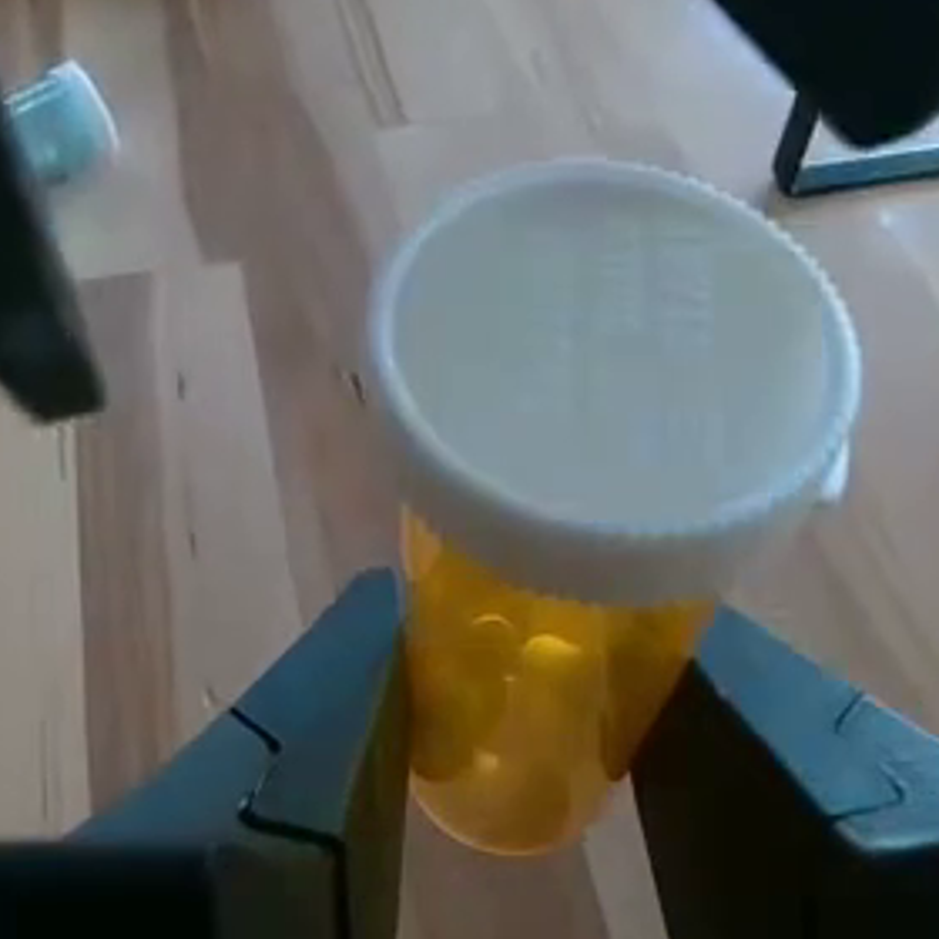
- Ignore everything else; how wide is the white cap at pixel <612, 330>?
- 2.6 centimeters
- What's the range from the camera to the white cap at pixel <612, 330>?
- 6.1 centimeters
